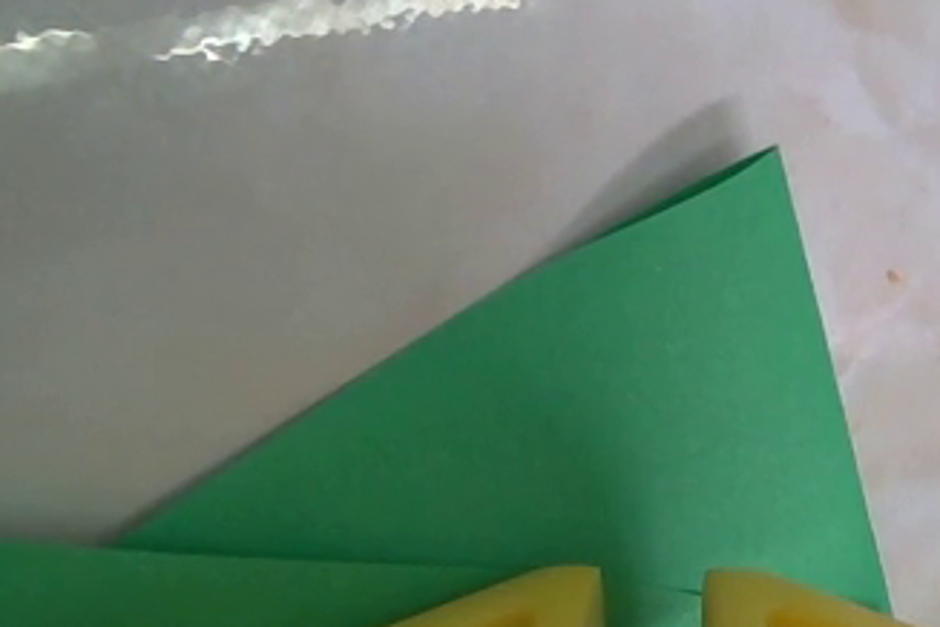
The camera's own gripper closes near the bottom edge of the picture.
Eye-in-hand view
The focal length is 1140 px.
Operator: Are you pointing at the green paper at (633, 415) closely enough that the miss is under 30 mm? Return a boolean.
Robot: True
